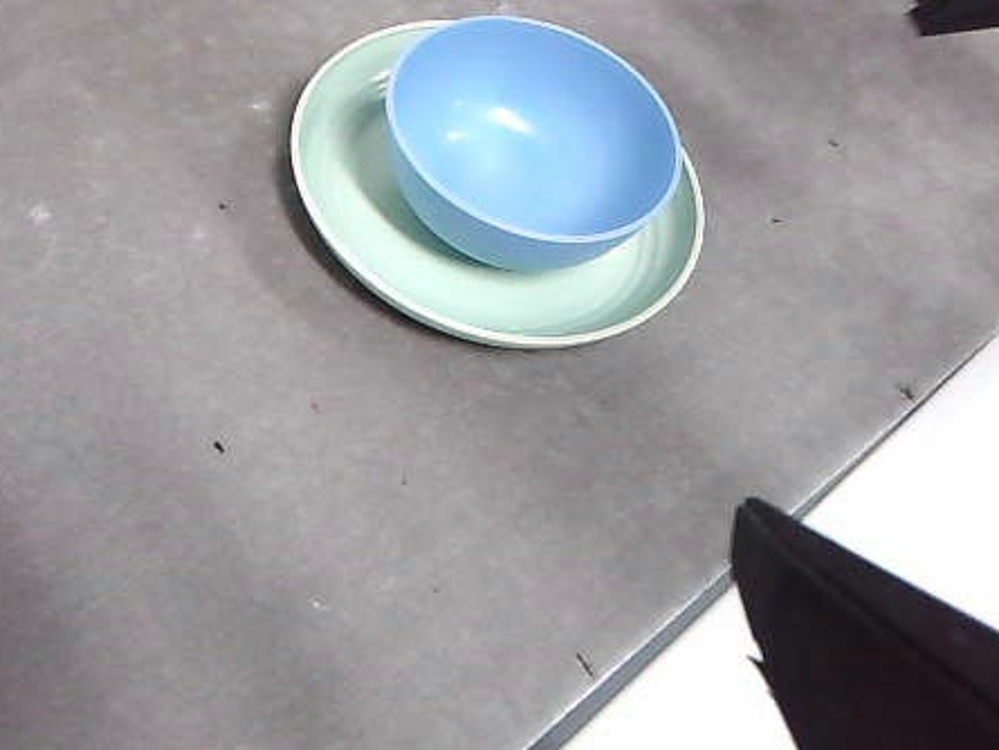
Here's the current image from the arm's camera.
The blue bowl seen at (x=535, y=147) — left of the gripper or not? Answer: no
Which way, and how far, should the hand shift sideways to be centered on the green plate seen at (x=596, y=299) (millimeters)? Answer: Probably 108 mm to the right.
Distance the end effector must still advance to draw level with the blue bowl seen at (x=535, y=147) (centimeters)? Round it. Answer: About 39 cm.
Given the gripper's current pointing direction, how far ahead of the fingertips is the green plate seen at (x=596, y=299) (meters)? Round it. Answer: That'd be 0.33 m.
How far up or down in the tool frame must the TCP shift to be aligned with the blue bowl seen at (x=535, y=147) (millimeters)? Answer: Move the gripper 40 mm down.
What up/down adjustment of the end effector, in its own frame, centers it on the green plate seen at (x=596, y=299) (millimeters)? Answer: Move 99 mm down.
